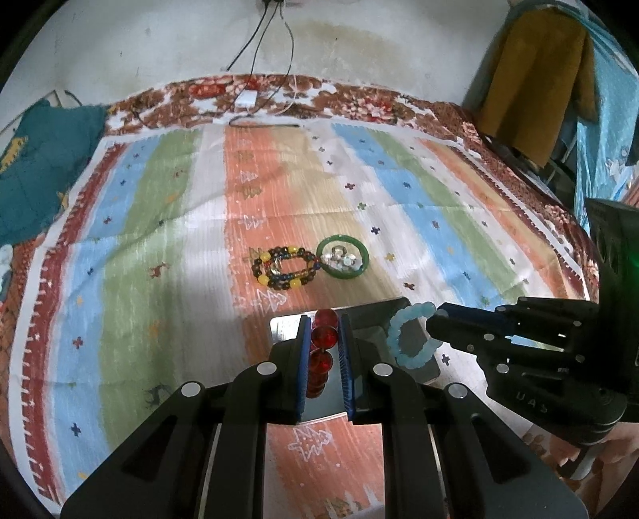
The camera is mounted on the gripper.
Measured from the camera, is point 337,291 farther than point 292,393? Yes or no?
yes

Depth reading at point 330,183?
~0.455 m

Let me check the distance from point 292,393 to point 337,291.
~0.245 m

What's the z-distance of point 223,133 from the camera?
~0.513 m

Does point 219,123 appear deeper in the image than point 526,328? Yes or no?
yes

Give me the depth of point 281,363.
~0.082 m

